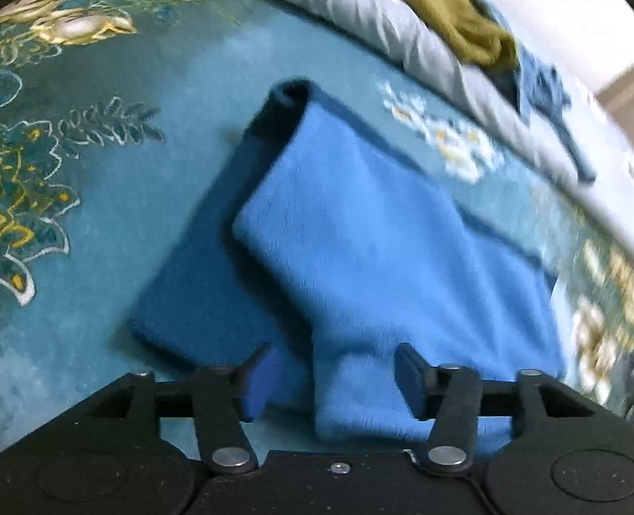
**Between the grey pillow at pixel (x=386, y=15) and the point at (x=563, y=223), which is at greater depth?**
It would be the point at (x=563, y=223).

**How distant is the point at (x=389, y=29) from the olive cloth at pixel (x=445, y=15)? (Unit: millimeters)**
It comes to 135 mm.

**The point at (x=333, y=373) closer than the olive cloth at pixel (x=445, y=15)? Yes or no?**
yes

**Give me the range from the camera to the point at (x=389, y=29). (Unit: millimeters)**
Close to 458 mm.

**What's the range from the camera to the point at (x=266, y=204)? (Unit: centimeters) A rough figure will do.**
It's about 23 cm away.

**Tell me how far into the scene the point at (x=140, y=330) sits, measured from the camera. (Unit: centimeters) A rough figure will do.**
Its depth is about 20 cm.

